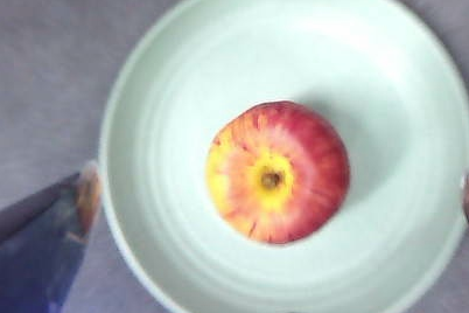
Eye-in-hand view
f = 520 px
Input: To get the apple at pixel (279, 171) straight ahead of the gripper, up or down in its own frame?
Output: down
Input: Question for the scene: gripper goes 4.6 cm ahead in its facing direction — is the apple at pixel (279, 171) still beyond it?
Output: yes
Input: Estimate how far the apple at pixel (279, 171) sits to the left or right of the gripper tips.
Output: 0.2 cm left
